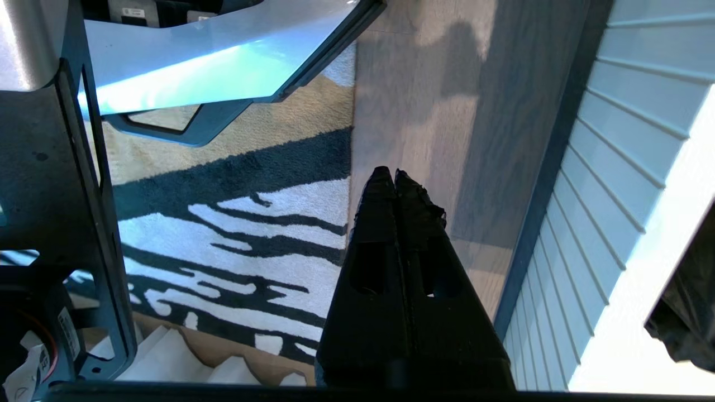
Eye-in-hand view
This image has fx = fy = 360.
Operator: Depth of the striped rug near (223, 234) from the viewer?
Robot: About 768 mm from the camera.
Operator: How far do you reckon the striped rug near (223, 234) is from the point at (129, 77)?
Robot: Around 434 mm, point to point.
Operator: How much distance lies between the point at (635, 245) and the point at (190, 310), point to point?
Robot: Looks like 959 mm.
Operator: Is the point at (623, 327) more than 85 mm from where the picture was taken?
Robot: yes
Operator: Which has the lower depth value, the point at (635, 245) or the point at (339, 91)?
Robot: The point at (635, 245), it seems.
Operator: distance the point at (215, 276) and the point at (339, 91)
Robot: Looks like 523 mm.
